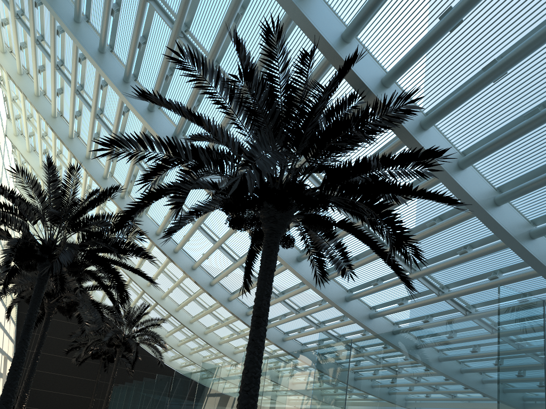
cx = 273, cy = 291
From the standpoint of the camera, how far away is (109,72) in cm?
1223

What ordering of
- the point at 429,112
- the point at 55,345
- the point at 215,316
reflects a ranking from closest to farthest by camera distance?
the point at 429,112 → the point at 215,316 → the point at 55,345

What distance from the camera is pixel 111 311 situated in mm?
17206

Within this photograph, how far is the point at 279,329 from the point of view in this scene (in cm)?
1960

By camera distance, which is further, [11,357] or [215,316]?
[11,357]

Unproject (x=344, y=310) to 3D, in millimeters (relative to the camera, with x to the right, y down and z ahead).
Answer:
(2120, 587, 13739)

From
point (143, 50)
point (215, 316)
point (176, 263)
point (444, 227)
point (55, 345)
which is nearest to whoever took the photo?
point (444, 227)

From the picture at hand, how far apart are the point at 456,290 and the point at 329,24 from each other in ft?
21.4

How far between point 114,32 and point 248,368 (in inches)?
404

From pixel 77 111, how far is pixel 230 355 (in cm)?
1366

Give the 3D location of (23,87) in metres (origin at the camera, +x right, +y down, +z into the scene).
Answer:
(-9.25, -7.53, 17.21)

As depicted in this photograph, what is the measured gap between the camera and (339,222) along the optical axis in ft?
23.9

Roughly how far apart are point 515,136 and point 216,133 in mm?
4524

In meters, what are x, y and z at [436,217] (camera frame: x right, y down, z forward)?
(3.45, -1.55, 9.78)

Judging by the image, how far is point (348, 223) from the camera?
7.21 metres

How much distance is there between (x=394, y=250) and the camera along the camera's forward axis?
5.68 m

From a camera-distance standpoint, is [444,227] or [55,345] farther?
[55,345]

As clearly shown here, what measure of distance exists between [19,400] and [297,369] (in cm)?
1152

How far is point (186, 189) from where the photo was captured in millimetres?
5353

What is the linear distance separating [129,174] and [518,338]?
14781 millimetres

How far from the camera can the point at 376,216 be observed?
6.23m

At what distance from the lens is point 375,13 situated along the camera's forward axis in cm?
731

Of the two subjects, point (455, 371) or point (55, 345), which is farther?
point (55, 345)
